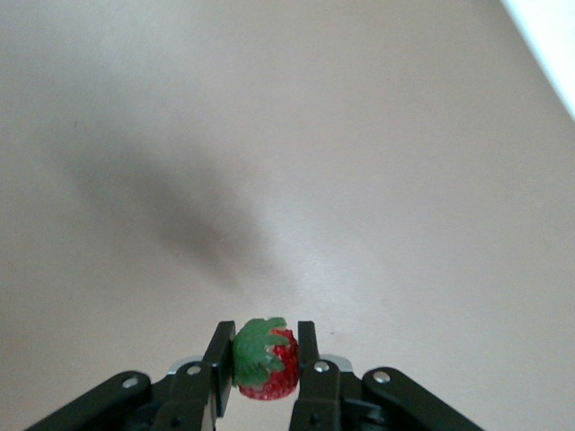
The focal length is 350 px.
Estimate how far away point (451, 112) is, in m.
0.28
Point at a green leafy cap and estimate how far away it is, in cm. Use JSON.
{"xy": [254, 341], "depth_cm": 13.3}
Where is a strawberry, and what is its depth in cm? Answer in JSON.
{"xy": [266, 365], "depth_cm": 12.8}
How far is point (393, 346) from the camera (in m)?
0.28
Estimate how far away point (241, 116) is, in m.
0.26
